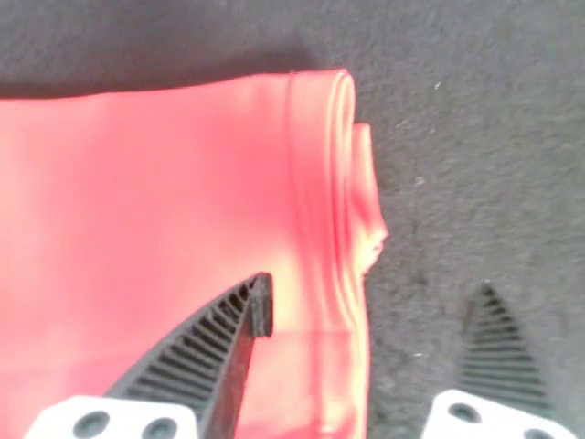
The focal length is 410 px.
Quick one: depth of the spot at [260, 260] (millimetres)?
174 millimetres
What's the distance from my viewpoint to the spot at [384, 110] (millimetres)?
186 millimetres
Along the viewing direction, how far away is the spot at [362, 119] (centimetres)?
18.7 centimetres
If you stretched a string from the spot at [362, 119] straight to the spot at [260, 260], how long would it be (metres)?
0.078 metres
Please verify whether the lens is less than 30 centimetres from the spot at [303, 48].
yep
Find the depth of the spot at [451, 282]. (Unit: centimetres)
18.1 centimetres
